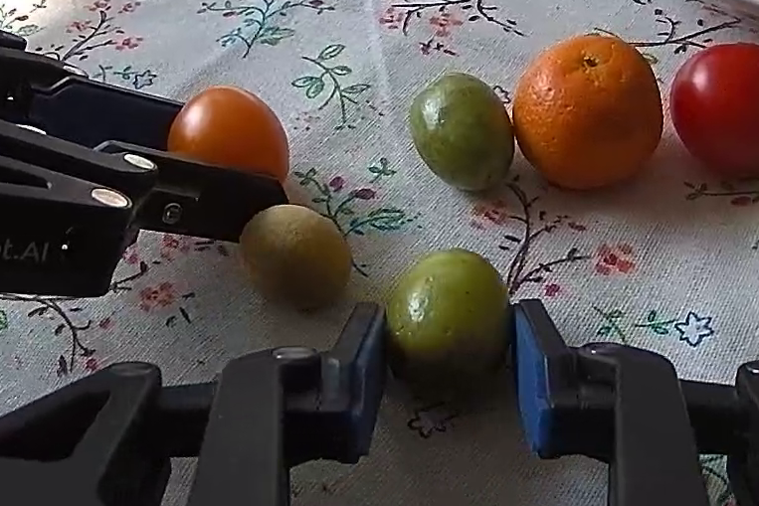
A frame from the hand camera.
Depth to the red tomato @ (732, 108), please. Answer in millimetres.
roughly 187 mm
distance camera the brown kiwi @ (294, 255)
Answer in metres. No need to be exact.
roughly 0.17 m
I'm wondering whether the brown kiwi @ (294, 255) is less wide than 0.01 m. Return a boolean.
false
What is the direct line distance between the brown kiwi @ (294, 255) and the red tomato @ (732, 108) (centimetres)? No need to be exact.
roughly 12 cm
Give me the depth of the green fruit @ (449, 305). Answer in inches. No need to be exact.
roughly 5 in
